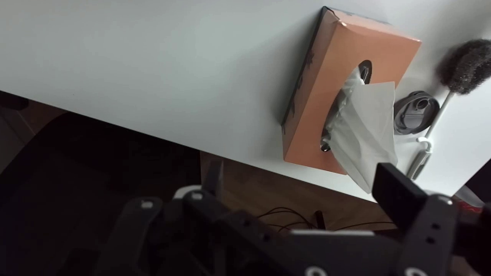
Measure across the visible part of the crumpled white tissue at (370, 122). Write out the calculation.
Physical size ≈ 14.0 cm
Edge pixels: (346, 172), (390, 82)
Apparent size = sqrt((390 - 346)^2 + (172 - 82)^2) = 100 px
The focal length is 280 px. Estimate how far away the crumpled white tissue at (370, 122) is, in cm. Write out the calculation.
Distance = focal length * physical size / apparent size = 280 * 14.0 / 100 = 39.2 cm
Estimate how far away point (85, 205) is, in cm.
65.2
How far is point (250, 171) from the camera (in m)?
1.682
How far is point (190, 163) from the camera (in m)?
0.708
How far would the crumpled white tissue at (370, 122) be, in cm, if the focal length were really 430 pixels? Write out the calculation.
Distance = focal length * physical size / apparent size = 430 * 14.0 / 100 = 60.2 cm
